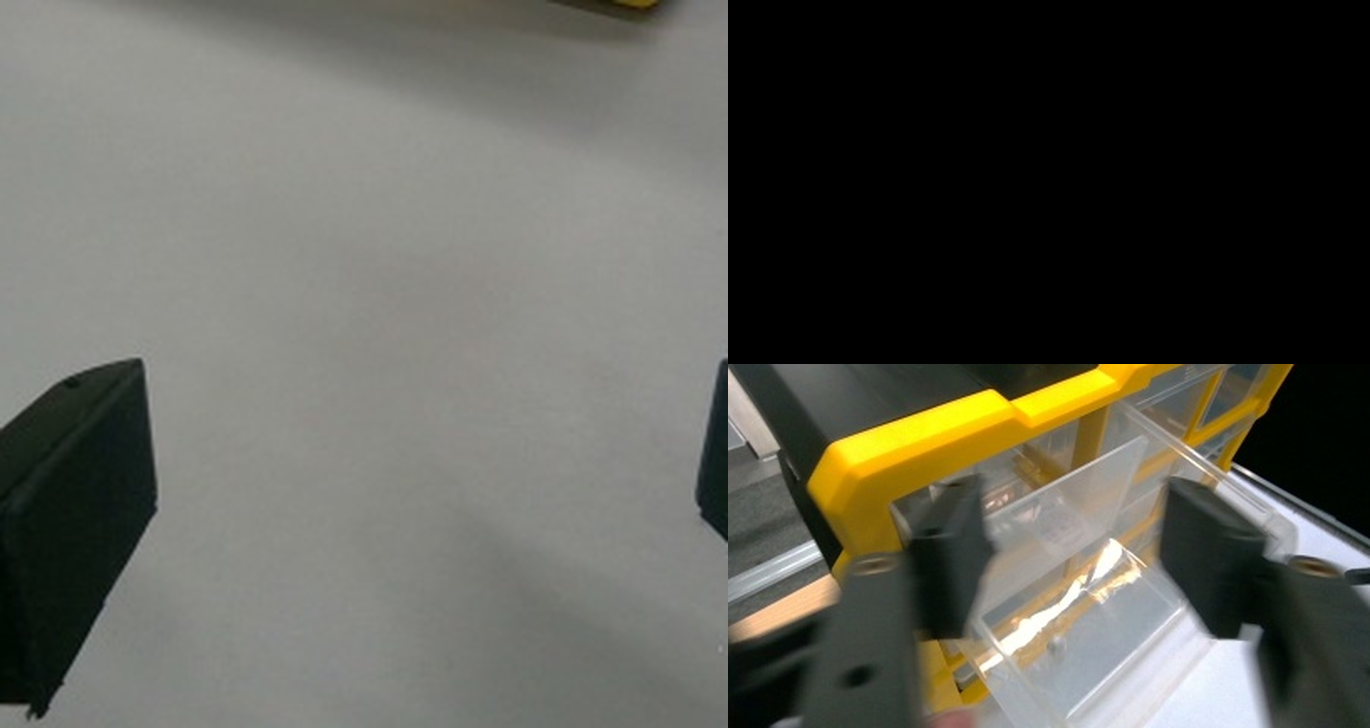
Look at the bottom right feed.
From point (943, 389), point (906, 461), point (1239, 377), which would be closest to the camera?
point (906, 461)

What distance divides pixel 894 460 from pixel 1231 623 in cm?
10.4

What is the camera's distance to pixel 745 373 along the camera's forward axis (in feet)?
0.498

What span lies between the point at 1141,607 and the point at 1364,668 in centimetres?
39.4

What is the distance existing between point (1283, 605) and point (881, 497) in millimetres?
110

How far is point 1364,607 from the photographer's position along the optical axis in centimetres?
6.6

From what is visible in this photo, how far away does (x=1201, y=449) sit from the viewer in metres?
0.334

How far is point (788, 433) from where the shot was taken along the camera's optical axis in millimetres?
128

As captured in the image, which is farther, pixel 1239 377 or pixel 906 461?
pixel 1239 377

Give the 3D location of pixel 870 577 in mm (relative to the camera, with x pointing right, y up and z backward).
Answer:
(-36, -6, -73)

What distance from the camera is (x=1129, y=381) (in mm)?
165

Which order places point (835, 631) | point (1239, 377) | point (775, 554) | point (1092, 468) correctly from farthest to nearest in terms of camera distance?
point (775, 554), point (1239, 377), point (1092, 468), point (835, 631)

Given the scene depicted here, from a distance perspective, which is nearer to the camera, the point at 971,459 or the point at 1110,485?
the point at 971,459

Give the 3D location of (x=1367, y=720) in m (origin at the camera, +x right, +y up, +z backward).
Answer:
(0.041, -0.023, -0.047)

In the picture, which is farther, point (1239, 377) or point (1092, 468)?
point (1239, 377)

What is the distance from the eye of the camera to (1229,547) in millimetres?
83

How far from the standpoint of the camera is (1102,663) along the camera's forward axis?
39.2 centimetres

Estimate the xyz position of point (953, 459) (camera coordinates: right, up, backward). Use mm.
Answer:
(-32, 29, -122)

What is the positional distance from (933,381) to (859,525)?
0.062 metres

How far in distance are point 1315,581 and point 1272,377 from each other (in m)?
0.354

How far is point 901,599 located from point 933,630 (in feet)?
0.085

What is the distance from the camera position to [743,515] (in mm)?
1349

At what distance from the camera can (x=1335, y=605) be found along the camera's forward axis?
2.62 inches
